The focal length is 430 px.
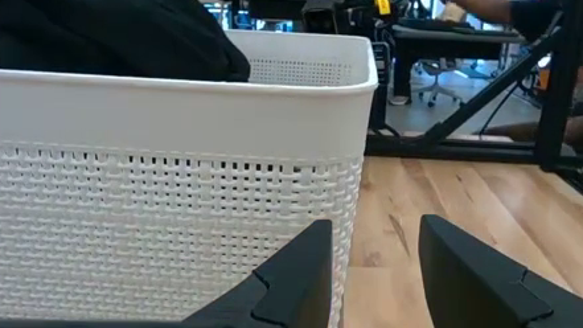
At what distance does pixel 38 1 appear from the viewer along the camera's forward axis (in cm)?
23.4

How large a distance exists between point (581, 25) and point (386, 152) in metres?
0.378

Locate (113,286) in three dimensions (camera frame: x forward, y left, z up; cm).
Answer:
(17.4, 6.8, -4.7)

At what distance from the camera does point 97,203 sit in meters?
0.160

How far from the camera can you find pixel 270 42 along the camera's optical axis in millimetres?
408

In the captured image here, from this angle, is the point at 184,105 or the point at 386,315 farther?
the point at 386,315

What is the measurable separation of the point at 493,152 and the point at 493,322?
29.55 inches

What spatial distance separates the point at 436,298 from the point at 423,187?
1.732 ft

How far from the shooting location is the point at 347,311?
0.347 meters

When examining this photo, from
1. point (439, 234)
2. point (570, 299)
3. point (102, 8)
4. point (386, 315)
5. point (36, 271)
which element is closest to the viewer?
point (570, 299)

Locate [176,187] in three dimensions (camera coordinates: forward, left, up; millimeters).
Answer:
(152, 39, -8)

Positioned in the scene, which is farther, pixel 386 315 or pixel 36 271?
pixel 386 315

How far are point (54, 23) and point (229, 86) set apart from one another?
0.151 metres

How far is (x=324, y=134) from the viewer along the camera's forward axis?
13.8 cm

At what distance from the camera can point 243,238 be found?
157 millimetres

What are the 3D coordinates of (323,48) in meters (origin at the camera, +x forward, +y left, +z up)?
(0.401, -0.031, 0.109)

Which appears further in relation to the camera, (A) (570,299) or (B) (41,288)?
(B) (41,288)

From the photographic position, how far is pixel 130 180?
153mm

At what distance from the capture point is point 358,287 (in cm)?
37.4

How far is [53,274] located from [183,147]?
8.0cm

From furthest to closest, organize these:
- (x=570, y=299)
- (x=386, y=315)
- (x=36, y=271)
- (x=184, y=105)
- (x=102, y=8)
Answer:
(x=386, y=315) > (x=102, y=8) > (x=36, y=271) > (x=184, y=105) > (x=570, y=299)

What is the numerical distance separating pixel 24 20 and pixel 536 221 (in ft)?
1.769

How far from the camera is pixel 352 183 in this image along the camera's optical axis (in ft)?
0.488
